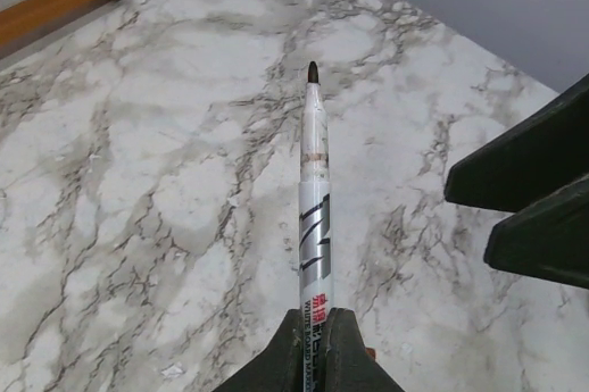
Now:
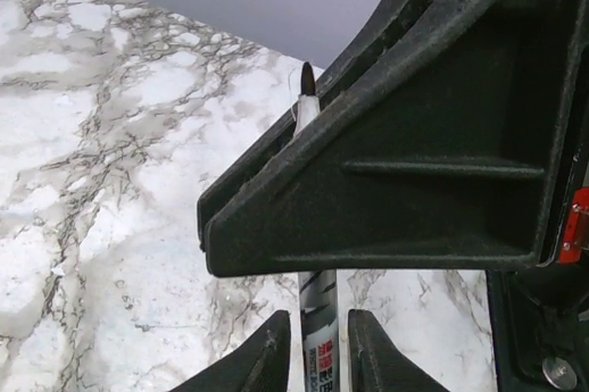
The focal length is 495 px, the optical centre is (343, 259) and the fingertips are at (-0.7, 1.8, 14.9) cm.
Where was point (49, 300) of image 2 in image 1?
[222, 226]
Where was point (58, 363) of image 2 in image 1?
[223, 285]
